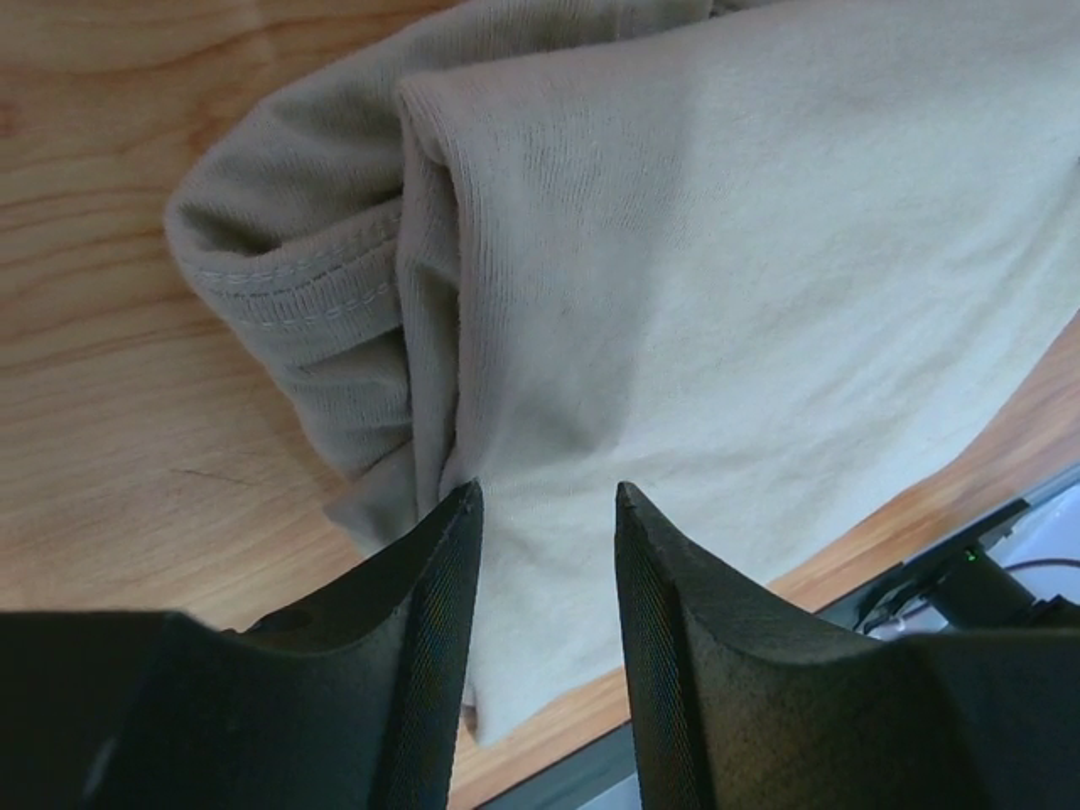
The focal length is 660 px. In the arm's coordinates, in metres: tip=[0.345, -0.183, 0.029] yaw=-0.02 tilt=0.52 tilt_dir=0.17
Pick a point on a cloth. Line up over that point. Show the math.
Cloth: at (739, 262)
Where the gripper would land: (535, 485)
Offset right in the image ≈ 0.045 m
Offset up in the image ≈ 0.048 m
Image right, in the arm's axes = (cos(yaw), sin(yaw)) = (cos(-0.02), sin(-0.02)) = (1.000, -0.020)
Image up, in the arm's axes = (-sin(yaw), cos(yaw)) = (0.020, 1.000)
Move = offset right × image right + offset up × image up = 0.045 × (1.000, -0.020) + 0.048 × (0.020, 1.000) = (0.046, 0.047) m
Goal = tip + move = (0.345, -0.183) + (0.046, 0.047) = (0.391, -0.136) m
Distance to move = √(0.046² + 0.047²) = 0.066 m
Lined up already (within 0.02 m)? 0.066 ≥ 0.02, so no
